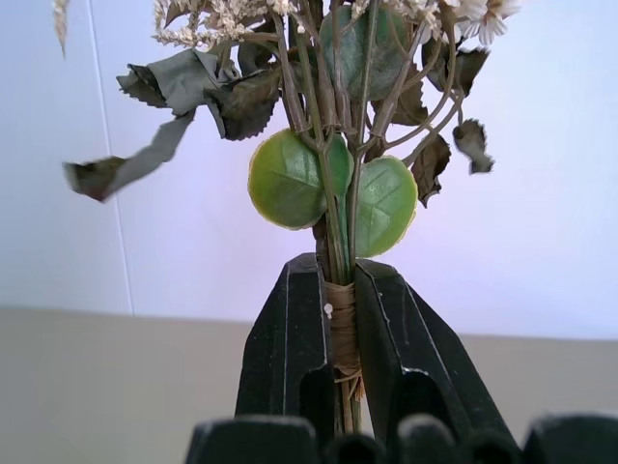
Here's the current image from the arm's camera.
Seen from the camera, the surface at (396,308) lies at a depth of 7 centimetres.
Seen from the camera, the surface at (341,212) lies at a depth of 10 centimetres.
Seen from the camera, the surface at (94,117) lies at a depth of 54 centimetres.
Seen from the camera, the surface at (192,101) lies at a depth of 10 centimetres.
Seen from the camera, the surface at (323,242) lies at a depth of 10 centimetres.
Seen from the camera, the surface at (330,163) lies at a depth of 10 centimetres.
